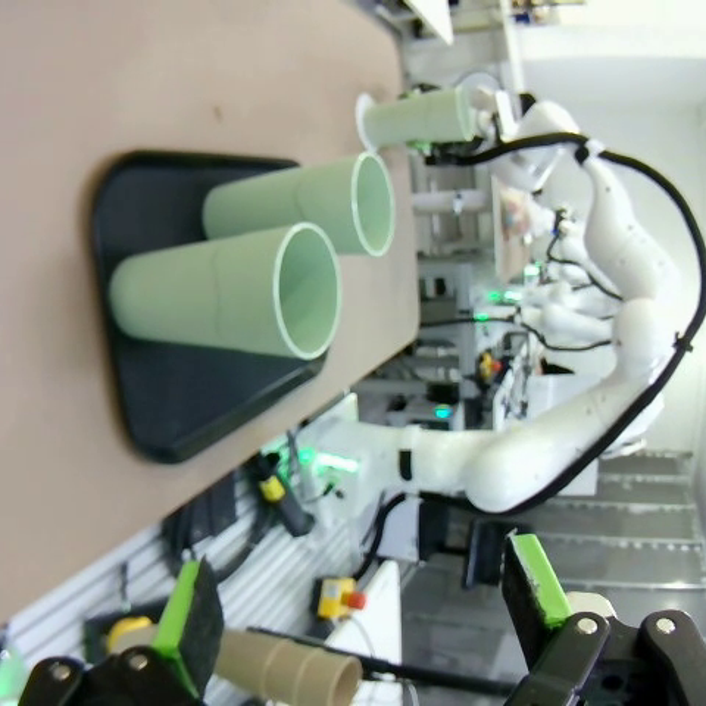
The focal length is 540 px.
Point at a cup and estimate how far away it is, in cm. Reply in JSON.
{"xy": [256, 293], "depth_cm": 30.8}
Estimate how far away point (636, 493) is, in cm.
427.9
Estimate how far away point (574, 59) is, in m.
2.987
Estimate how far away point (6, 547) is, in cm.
30.6
